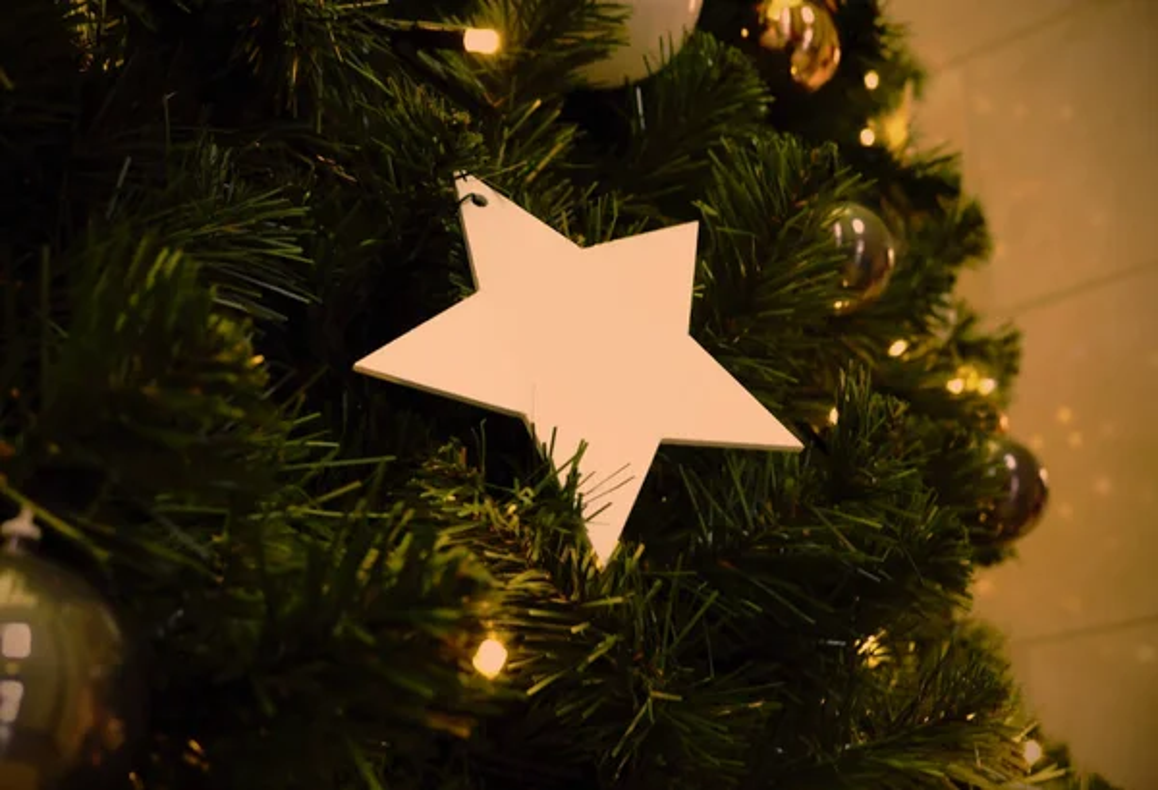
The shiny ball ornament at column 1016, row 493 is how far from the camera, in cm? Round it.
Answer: 81cm
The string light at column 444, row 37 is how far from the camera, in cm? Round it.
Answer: 59cm
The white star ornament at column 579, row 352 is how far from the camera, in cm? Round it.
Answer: 55cm
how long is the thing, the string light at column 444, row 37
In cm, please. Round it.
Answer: 4cm
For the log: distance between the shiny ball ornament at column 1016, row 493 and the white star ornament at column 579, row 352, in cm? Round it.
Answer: 34cm
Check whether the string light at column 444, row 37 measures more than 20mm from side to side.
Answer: No
